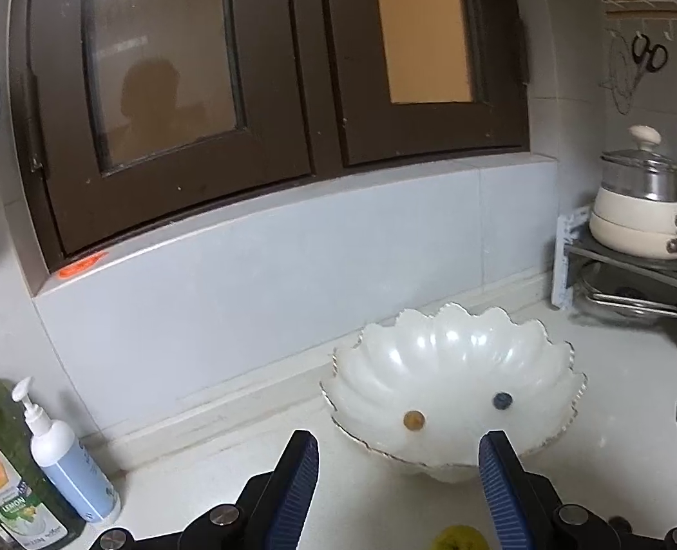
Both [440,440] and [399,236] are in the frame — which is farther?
[399,236]

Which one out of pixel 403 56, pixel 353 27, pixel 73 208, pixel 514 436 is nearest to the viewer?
pixel 514 436

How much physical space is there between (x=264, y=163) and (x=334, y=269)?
16.3 centimetres

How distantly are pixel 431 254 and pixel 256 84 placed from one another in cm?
32.8

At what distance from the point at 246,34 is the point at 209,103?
3.88 inches

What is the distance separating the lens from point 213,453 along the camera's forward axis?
1.434 feet

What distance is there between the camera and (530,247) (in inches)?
24.16

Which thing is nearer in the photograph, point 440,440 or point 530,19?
point 440,440

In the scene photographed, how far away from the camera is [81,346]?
0.383 m

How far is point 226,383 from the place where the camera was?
470 mm

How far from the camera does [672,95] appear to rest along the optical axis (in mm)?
390

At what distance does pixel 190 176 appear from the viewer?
0.453 meters

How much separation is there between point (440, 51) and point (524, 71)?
0.538ft

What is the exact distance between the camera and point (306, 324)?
0.494 metres

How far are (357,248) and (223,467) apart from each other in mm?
310

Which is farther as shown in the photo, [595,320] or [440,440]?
[595,320]

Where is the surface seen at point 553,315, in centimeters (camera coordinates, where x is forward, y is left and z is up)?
(58.9, -35.7, -5.9)

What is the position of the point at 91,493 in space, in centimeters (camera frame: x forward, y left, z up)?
(32.5, 28.6, -21.9)

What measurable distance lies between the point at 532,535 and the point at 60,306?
46.5cm

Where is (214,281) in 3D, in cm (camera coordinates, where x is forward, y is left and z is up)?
(43.3, 14.0, -0.4)

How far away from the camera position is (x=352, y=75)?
48.8 cm

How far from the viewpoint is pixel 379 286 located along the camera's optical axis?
0.520 m

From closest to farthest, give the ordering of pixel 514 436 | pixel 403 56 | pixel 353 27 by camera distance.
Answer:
pixel 514 436 < pixel 353 27 < pixel 403 56
